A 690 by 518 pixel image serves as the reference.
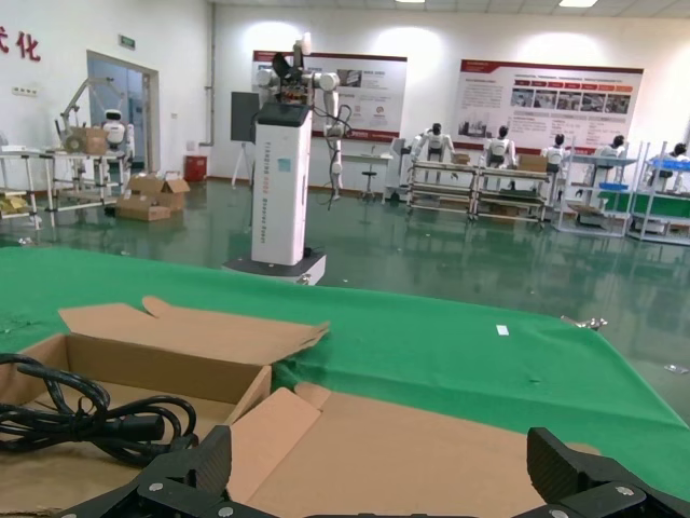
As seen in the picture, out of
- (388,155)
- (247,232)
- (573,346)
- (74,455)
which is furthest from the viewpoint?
(388,155)

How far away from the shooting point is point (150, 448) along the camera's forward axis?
1.180ft

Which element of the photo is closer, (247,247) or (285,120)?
(285,120)

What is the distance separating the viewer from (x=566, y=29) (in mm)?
5795

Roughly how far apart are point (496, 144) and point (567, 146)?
3.713 ft

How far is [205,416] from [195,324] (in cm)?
20.6

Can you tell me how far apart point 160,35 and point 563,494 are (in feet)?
23.761

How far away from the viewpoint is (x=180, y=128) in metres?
6.591

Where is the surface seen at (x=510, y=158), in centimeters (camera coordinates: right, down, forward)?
(223.6, -141.8, 577.0)

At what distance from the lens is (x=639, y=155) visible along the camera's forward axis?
18.250 feet

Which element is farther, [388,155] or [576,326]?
[388,155]

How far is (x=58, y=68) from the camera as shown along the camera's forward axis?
15.782ft

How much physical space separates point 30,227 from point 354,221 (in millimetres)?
3342

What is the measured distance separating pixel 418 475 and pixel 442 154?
611.7 centimetres

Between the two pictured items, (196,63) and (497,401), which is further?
(196,63)

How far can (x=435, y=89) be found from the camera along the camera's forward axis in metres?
6.256

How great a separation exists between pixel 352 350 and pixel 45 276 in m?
0.598

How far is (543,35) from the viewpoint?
5.856m

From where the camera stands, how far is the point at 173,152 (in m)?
6.522

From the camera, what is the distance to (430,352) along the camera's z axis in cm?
61.2

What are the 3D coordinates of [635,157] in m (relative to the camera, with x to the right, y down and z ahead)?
(3.985, -1.445, 5.777)

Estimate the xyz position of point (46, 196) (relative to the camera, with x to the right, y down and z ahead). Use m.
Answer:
(-3.245, -0.698, 4.513)

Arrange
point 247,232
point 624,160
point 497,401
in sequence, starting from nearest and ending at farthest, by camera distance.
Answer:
point 497,401 < point 247,232 < point 624,160
